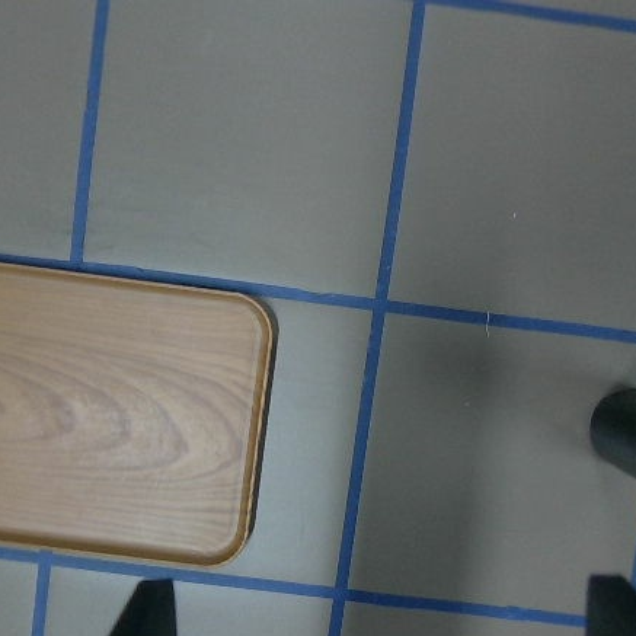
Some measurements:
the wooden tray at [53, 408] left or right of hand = left
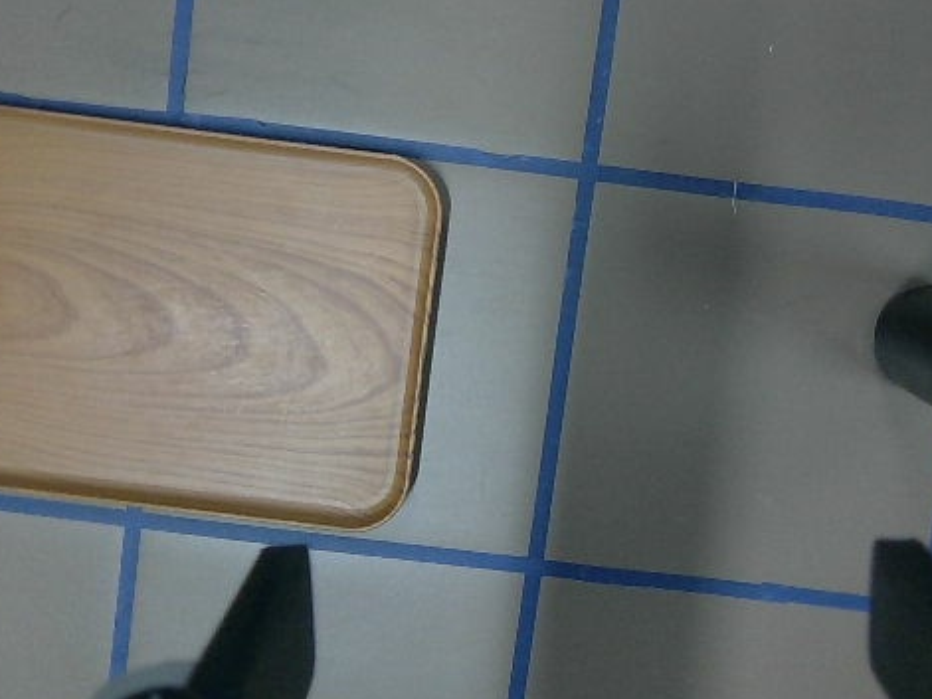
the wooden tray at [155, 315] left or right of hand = left
